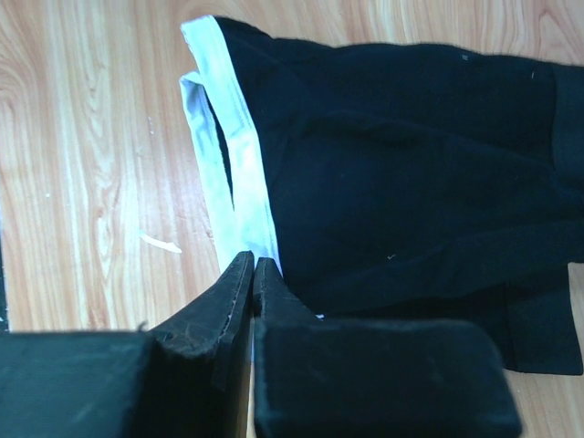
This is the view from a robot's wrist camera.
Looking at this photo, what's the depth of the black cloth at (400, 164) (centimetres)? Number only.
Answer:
22.1
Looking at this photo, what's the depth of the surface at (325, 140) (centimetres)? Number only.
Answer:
22.3
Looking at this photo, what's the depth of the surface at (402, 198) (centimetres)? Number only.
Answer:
21.9
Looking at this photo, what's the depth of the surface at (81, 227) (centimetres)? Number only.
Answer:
25.1
